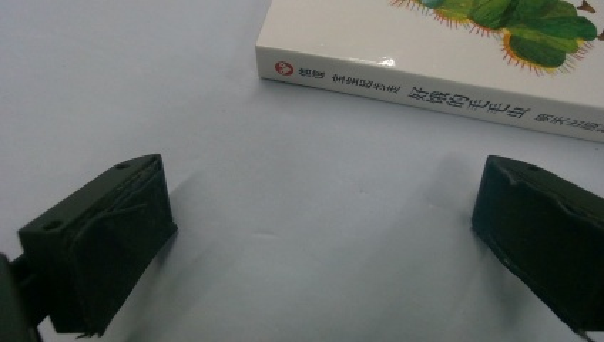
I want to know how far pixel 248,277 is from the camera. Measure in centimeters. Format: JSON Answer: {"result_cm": 9.0}
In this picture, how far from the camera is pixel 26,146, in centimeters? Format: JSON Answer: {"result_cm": 10.4}
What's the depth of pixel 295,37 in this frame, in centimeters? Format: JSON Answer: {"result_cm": 10.4}
